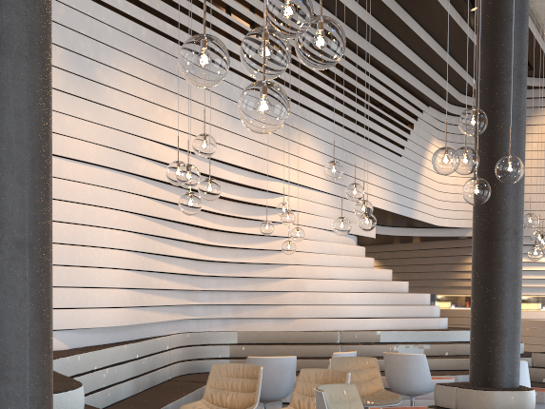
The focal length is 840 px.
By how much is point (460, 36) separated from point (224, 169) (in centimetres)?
670

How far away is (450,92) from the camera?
17135mm

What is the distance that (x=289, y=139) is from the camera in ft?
36.8

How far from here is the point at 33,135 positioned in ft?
5.19

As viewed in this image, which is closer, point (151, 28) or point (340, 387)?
point (340, 387)

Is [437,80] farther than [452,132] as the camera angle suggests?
No

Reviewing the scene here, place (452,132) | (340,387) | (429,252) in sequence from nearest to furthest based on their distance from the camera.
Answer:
(340,387) → (452,132) → (429,252)

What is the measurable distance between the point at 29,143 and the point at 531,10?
46.6 ft

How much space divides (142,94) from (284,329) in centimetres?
423

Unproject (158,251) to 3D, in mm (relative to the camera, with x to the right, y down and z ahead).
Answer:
(-1177, 485, 8673)

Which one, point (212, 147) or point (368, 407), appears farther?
point (368, 407)

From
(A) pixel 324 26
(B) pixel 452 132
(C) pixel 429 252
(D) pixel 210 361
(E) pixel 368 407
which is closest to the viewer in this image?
(A) pixel 324 26

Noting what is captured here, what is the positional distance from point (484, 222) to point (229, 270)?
488cm

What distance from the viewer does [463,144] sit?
18414 millimetres

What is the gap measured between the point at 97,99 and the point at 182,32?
1688 millimetres

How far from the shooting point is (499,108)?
6.38 m

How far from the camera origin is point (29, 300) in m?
1.54

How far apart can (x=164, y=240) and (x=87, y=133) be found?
69.6 inches

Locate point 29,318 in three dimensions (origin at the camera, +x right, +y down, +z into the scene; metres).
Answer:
(-0.45, 0.21, 1.53)

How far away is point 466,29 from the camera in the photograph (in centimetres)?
1459

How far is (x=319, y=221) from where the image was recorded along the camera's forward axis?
39.3 feet

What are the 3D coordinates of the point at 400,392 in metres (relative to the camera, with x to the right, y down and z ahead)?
(1.45, 2.10, 9.24)

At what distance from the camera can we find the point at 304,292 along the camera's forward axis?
37.1 feet
